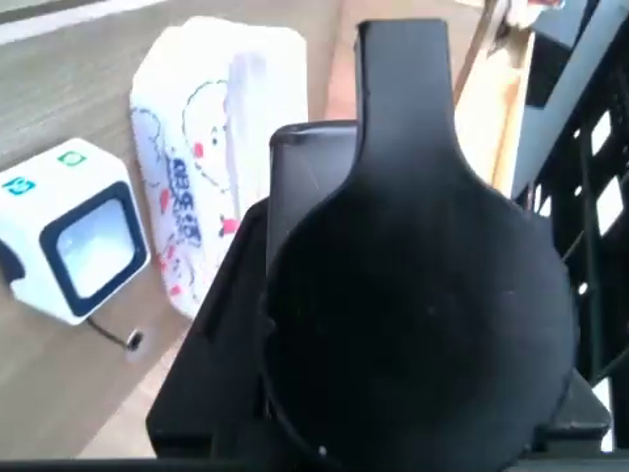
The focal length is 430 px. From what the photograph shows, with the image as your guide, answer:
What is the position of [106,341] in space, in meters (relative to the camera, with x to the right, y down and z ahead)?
(-0.251, 0.128, 0.512)

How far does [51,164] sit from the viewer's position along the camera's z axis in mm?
318

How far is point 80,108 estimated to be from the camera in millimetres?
346

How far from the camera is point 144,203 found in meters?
0.48

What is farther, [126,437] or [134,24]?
[126,437]

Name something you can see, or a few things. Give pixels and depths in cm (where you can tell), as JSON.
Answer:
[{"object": "dark package", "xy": [309, 163]}, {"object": "shopping bag", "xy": [216, 144], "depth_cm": 38.7}, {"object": "scanner", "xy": [66, 243], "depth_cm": 31.3}]

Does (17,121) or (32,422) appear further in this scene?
(32,422)

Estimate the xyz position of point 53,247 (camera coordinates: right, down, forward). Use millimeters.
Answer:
(-188, 8, 304)

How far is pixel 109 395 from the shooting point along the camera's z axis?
0.56 m

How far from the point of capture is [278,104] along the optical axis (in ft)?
1.65

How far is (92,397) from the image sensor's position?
0.53 meters

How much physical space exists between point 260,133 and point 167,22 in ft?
0.55

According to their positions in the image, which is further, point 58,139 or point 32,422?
point 32,422

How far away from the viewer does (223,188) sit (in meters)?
0.41

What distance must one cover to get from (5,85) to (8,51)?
0.88 inches

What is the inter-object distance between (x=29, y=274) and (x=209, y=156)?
0.17 m

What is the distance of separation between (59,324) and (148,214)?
0.15 meters

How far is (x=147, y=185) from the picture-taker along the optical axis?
46.3 centimetres
